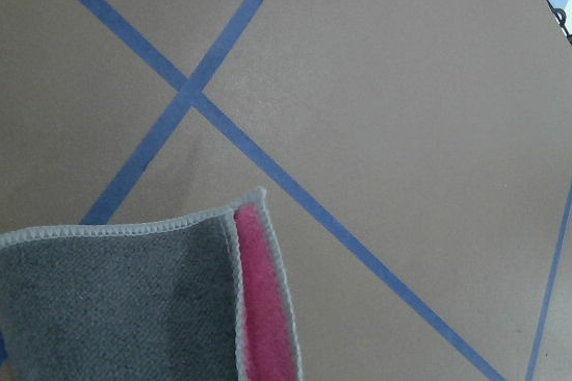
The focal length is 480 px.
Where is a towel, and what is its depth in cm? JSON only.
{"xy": [146, 330], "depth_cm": 21.3}
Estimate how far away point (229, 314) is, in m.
0.223
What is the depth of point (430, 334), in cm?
35.7
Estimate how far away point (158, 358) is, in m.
0.210
